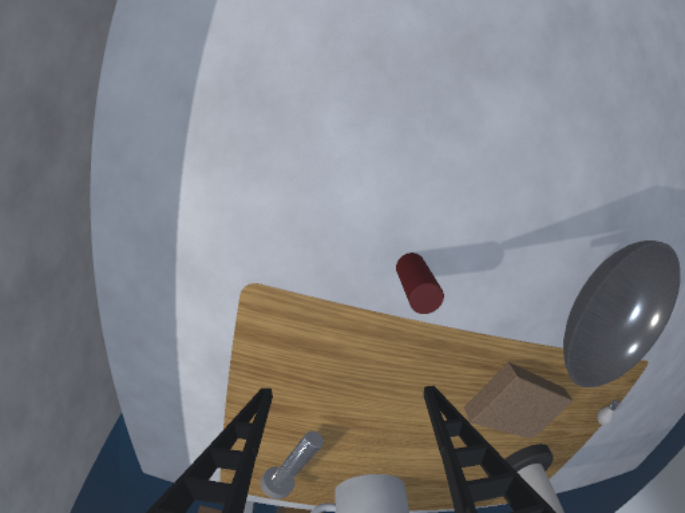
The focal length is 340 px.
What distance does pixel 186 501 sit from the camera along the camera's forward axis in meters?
0.08

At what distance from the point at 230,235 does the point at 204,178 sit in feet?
0.14

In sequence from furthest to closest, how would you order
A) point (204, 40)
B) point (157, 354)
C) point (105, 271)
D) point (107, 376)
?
point (107, 376) > point (157, 354) > point (105, 271) > point (204, 40)

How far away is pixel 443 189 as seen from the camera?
216 millimetres

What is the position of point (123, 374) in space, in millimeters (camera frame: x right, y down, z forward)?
(-223, 120, 277)

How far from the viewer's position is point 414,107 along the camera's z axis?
0.20 meters

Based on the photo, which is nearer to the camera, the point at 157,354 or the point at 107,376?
the point at 157,354

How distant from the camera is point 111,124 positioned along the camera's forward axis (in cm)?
18.8

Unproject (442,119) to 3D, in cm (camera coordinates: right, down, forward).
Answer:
(6.4, -8.9, 19.8)

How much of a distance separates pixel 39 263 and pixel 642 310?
0.62m

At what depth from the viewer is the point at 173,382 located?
0.916 ft

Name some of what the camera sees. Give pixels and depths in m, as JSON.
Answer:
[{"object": "bowl", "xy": [621, 313], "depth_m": 0.264}, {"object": "bulb", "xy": [608, 413], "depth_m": 0.316}, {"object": "box", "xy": [517, 402], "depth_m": 0.274}, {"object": "cylinder", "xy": [419, 283], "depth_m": 0.192}, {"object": "bolt", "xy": [290, 466], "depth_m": 0.294}]

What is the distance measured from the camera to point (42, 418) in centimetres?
23.6

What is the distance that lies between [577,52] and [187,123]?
0.28 meters

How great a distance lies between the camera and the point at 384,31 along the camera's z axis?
0.17 metres

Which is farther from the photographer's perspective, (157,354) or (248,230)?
(157,354)

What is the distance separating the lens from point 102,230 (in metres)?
0.22

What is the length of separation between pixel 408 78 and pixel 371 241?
0.11 meters
